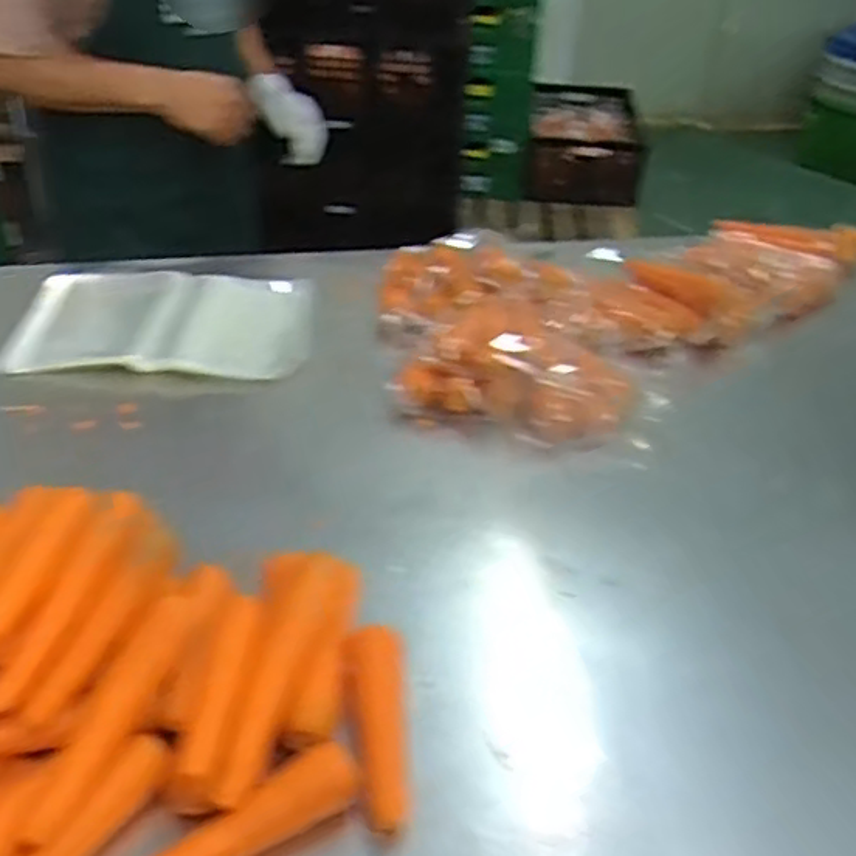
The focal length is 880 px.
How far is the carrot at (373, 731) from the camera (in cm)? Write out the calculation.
Endpoints: (372, 625), (383, 835)
Physical span: about 15.6 cm
Span in pixels = sqrt((383 - 372)^2 + (835 - 625)^2) = 210 px
Depth = focal length * physical span / span in pixels = 880 * 15.6 / 210 = 65.4 cm
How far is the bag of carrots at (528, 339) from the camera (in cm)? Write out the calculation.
Endpoints: (379, 291), (679, 341)
Physical span: about 35.7 cm
Span in pixels = sqrt((679 - 379)^2 + (341 - 291)^2) = 304 px
Depth = focal length * physical span / span in pixels = 880 * 35.7 / 304 = 103.3 cm
